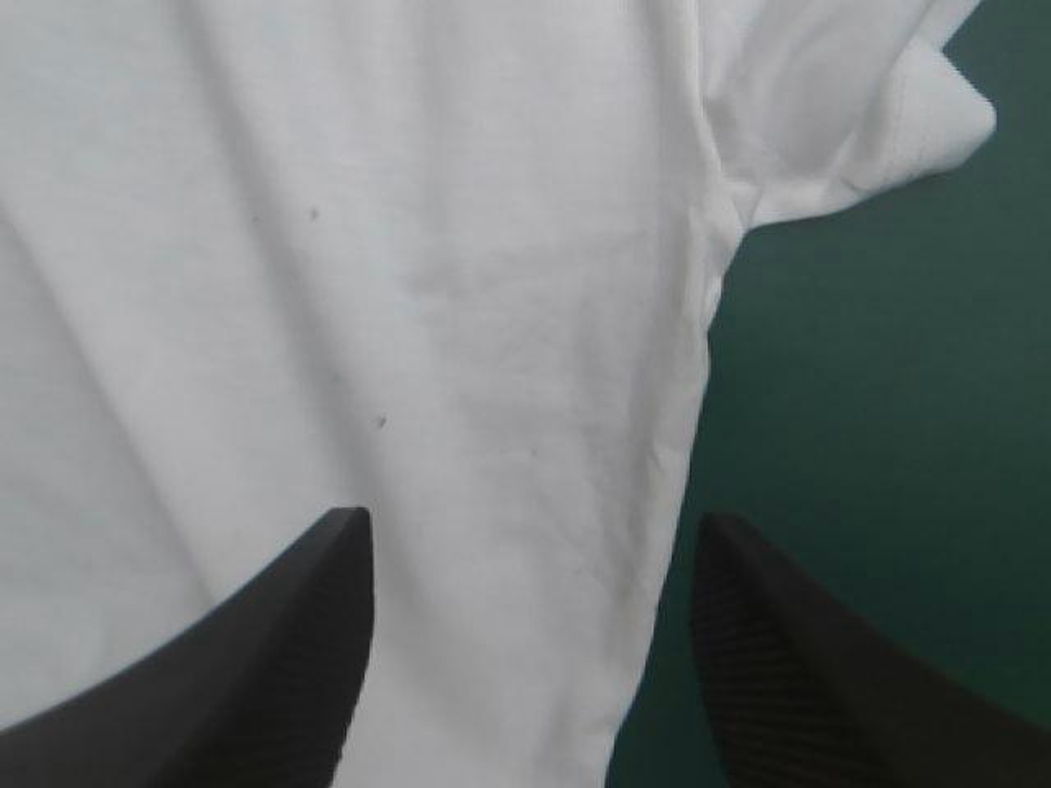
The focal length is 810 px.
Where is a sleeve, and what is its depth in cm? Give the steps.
Pixel: (838, 102)
Opposite edges: (706, 114), (994, 114)
Apparent size = 994 − 706 = 288 px
Physical size ≈ 7.0 cm
Depth = focal length × physical size ÷ apparent size = 810 × 7.0 ÷ 288 = 19.7 cm
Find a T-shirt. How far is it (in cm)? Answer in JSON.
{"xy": [385, 255], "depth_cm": 20.7}
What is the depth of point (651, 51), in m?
0.191
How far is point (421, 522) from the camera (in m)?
0.214
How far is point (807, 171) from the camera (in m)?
0.199
